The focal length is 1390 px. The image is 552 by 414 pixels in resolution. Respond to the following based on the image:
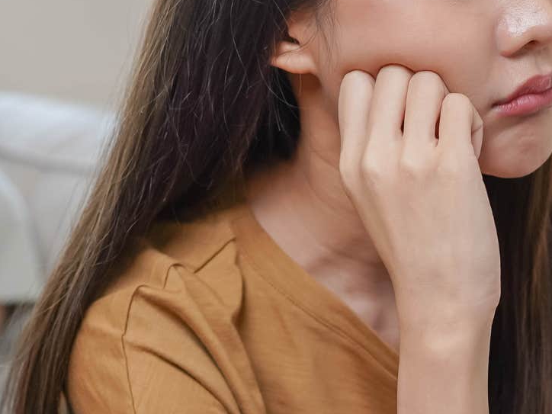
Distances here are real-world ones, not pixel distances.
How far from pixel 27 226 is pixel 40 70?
0.98 m

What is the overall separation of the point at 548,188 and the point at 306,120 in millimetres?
178

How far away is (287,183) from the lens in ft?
3.41

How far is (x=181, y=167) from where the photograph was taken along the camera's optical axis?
3.16 ft

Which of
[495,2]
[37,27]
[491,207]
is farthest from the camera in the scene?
[37,27]

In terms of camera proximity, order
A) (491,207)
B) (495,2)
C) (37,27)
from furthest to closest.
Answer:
(37,27) > (491,207) > (495,2)

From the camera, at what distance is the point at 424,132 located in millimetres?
873

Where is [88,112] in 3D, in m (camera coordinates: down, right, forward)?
(-0.12, -0.24, 1.79)

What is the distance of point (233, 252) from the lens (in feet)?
3.25

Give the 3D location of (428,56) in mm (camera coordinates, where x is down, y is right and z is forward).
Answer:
(-95, 96, 886)

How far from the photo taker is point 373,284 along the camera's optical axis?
1.04 meters

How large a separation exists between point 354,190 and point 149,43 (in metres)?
0.18

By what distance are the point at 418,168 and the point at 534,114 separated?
9cm

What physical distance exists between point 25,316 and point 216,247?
0.51 m

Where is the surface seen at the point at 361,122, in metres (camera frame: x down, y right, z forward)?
(-0.05, 0.05, 0.90)

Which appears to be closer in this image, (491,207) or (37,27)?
(491,207)

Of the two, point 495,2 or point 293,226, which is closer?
point 495,2

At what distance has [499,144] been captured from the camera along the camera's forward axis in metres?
0.91

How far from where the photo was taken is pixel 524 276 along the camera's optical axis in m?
1.03

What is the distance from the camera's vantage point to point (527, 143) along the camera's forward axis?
35.8 inches

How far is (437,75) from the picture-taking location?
35.0 inches

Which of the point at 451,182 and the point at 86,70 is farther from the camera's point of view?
the point at 86,70

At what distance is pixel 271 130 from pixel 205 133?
0.09m
